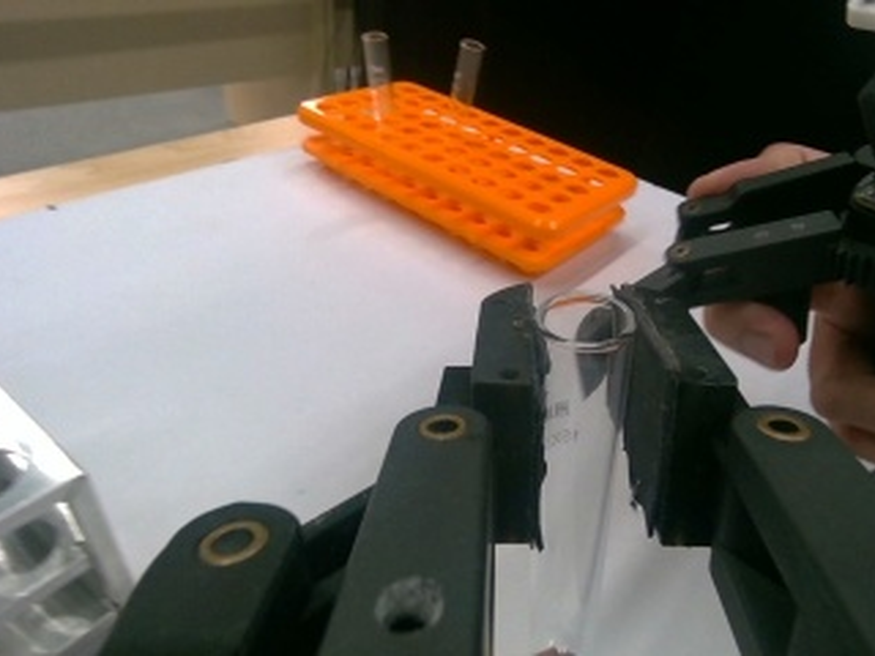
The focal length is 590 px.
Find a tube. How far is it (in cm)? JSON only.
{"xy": [578, 370], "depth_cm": 8.4}
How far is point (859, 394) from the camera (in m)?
0.191
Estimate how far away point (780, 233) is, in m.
0.168
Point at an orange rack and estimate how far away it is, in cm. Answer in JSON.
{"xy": [515, 192], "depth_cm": 38.7}
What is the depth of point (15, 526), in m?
0.143
